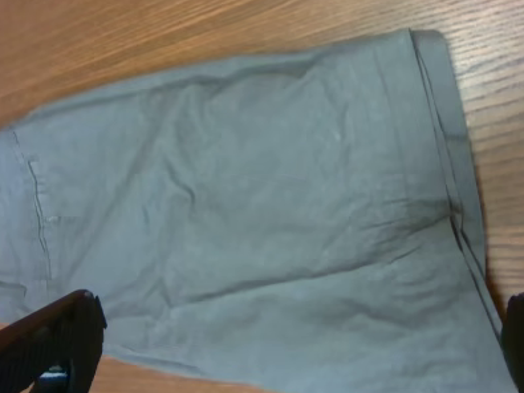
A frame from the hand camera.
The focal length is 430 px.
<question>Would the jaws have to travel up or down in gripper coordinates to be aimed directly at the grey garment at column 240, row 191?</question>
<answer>Move down.</answer>
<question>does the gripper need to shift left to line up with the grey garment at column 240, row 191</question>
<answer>yep</answer>
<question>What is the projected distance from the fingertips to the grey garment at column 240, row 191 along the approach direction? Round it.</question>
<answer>It's 25 centimetres.</answer>
